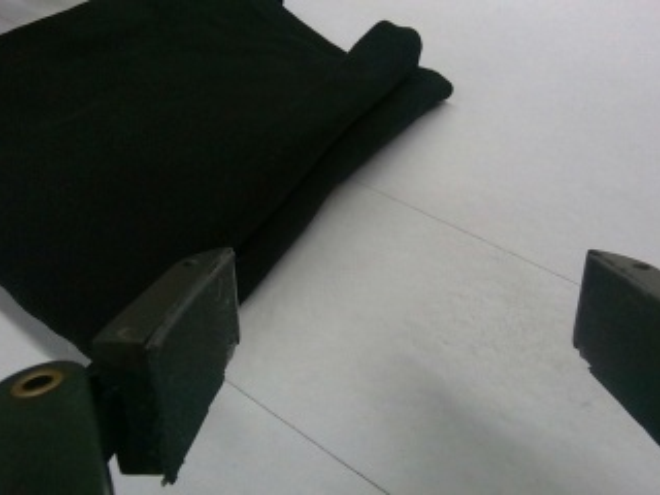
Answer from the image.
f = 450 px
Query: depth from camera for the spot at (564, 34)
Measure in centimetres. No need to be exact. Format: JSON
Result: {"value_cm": 25}
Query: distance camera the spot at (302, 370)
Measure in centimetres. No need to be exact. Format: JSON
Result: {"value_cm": 14}
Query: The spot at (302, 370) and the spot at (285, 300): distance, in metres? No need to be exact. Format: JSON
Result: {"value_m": 0.03}
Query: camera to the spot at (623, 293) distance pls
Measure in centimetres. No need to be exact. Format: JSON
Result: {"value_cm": 8}
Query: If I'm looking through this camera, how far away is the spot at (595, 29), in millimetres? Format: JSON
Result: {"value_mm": 250}
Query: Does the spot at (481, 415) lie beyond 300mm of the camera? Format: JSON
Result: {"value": false}
